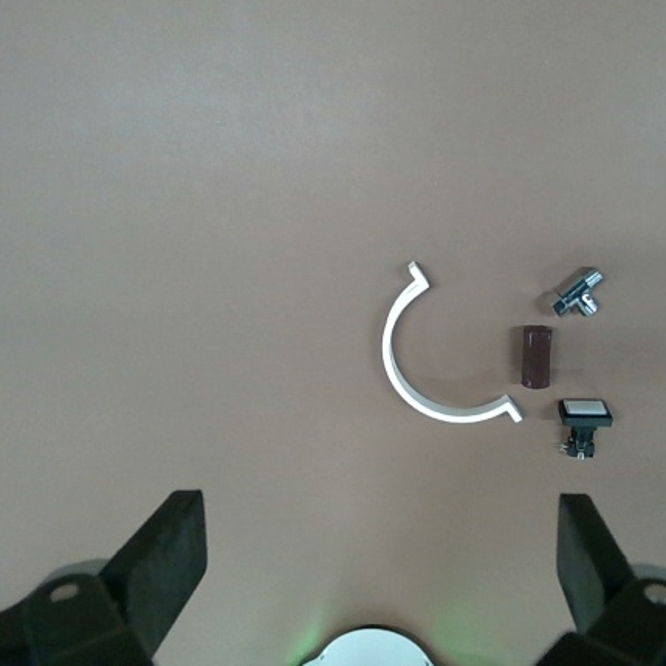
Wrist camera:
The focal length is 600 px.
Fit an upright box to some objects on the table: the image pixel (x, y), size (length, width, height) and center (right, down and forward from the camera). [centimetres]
1. white curved plastic handle: [463, 415]; [19.3, 9.4, 2.3]; [10.6, 3.2, 62.2] cm

